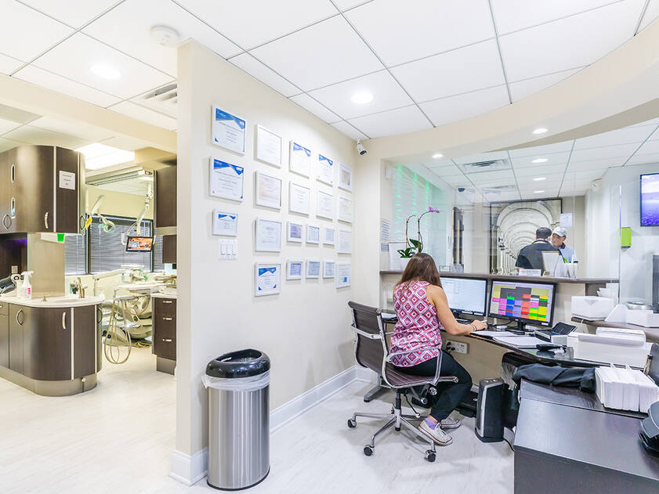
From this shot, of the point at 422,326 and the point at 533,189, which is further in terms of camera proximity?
the point at 533,189

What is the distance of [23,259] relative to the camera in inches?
163

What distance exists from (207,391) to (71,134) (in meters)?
3.20

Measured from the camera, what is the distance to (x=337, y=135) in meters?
3.59

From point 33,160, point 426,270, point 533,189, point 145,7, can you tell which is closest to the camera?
point 145,7

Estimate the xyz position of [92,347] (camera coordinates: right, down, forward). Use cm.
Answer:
(-224, 96, 342)

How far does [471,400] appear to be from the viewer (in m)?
3.24

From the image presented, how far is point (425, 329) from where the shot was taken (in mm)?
2598

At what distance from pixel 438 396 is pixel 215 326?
170 cm

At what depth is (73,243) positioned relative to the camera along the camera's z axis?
20.0 ft

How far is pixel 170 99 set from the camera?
115 inches

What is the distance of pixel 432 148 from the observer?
353cm

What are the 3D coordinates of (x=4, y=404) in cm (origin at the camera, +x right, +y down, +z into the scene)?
(-279, 135, 306)

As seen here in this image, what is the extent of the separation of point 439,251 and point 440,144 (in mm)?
1385

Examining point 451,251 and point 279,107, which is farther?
point 451,251

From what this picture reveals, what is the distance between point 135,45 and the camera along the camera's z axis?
2.15 meters

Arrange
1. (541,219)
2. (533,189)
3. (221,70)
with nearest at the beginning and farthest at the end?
(221,70) → (541,219) → (533,189)

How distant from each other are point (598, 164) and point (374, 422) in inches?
170

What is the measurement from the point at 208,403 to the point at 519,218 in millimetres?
3767

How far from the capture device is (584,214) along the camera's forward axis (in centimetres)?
501

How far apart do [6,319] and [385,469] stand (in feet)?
12.6

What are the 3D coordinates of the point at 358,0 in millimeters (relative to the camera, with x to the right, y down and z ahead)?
(137, -1194, 1808)
